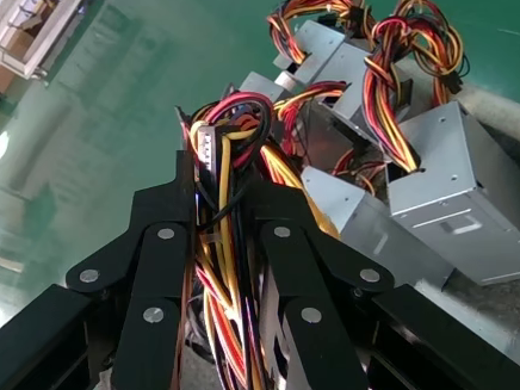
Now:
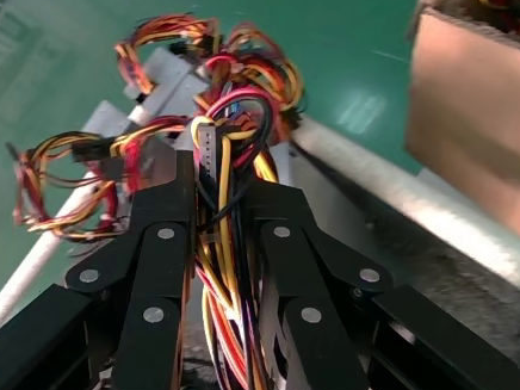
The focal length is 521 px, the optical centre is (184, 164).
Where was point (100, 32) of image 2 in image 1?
[200, 21]
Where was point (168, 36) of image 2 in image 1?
[313, 10]
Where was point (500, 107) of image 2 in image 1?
out of view
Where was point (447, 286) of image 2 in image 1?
out of view
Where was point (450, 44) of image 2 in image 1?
out of view
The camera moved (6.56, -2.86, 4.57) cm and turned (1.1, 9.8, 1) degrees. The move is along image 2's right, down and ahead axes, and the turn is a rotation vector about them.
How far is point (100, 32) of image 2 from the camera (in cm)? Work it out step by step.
Match in image 1: (200, 21)
Lens distortion: small
Corrected for the turn = (200, 21) rotated by (-1.1, -9.8, -1) degrees = (108, 31)
Parallax in x = 108 - 100 = 8 px, too small to triangulate
Depth ≈ 358.6 cm
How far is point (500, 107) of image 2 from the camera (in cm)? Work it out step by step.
Match in image 1: out of view, so can't triangulate
Depth ≈ 36.3 cm
